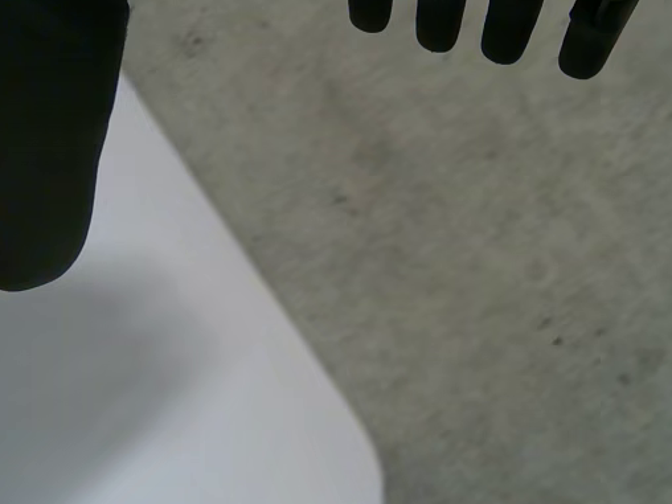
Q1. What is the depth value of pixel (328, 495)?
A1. About 36.6 centimetres

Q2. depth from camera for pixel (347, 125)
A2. About 49.0 centimetres

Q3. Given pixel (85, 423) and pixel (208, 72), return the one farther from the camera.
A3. Pixel (208, 72)

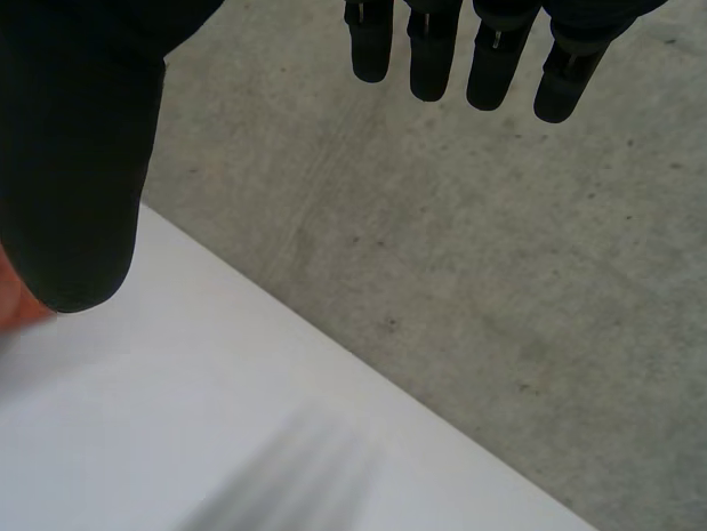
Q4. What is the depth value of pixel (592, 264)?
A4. About 58.4 centimetres

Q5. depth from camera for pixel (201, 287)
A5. About 62.2 centimetres

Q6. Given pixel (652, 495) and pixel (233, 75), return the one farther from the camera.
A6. Pixel (233, 75)

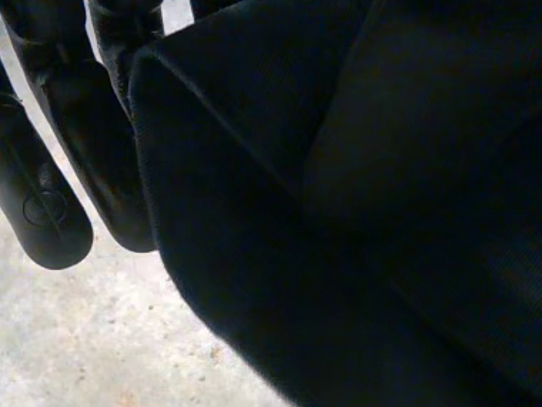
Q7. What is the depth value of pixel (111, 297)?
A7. About 82.1 centimetres

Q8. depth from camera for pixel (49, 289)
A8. About 83.7 centimetres

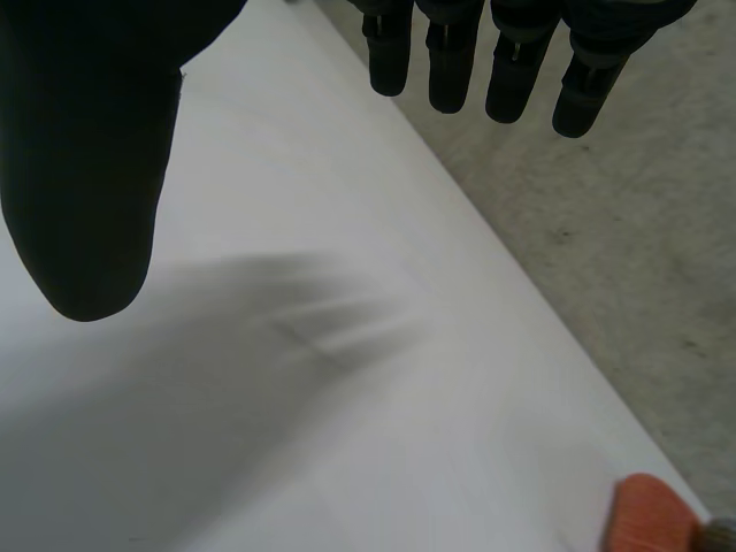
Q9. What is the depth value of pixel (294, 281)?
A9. About 25.6 centimetres

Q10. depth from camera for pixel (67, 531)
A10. About 12.0 centimetres

